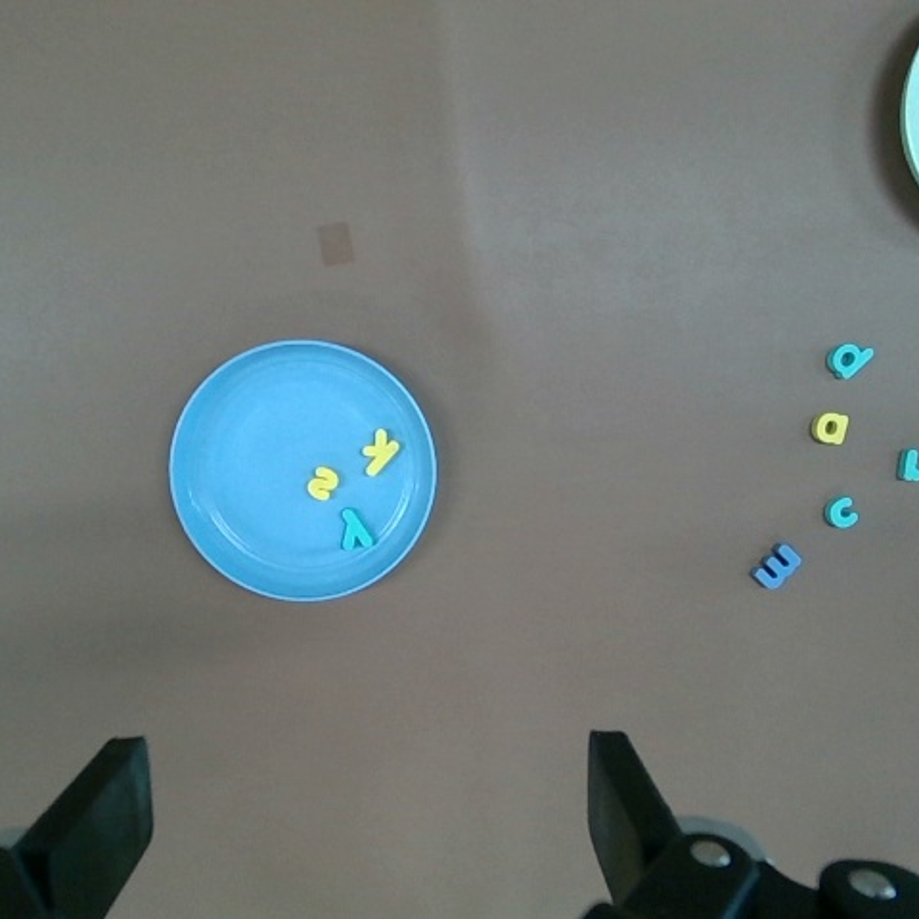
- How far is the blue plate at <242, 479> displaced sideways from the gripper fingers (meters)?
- Just about 0.127 meters left.
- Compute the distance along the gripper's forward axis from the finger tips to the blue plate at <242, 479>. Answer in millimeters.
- 410 millimeters forward.
